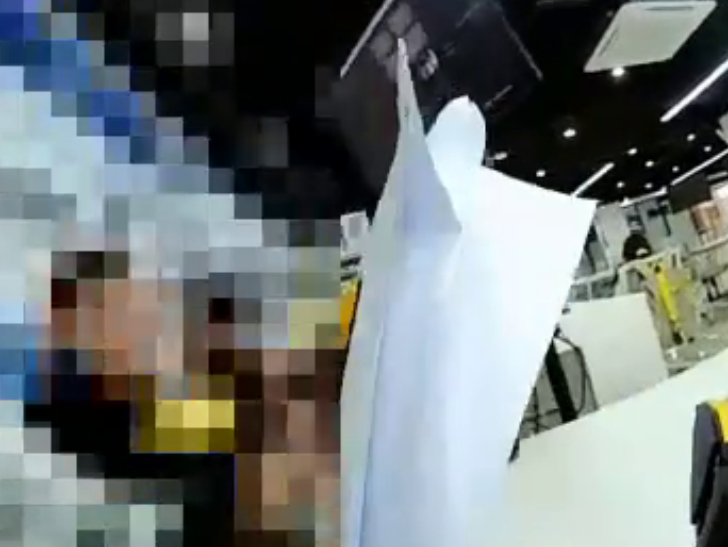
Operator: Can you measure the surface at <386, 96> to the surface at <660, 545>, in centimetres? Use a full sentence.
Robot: The distance of the surface at <386, 96> from the surface at <660, 545> is about 95 centimetres.
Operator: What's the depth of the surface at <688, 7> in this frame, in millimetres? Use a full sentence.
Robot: The camera sees the surface at <688, 7> at a depth of 2190 millimetres.
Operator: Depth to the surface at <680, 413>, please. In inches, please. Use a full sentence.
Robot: Along the camera's viewing axis, the surface at <680, 413> is 16 inches out.
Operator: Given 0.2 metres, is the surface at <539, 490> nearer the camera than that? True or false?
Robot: false
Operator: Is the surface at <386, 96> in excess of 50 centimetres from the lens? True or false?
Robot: true
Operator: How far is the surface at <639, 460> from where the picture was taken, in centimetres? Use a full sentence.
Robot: From the lens, the surface at <639, 460> is about 34 centimetres away.
